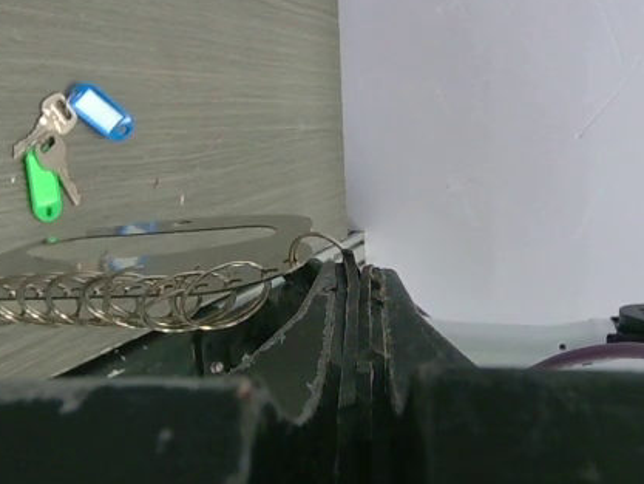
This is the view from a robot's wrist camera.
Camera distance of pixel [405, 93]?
31.6 inches

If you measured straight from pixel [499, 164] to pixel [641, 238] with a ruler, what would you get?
7.8 inches

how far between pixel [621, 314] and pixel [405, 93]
17.3 inches

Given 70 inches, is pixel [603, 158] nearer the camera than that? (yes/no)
yes

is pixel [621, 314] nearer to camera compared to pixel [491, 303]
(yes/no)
yes

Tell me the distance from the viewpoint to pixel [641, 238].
28.5 inches

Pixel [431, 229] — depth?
32.7 inches

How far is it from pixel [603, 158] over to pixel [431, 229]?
9.5 inches

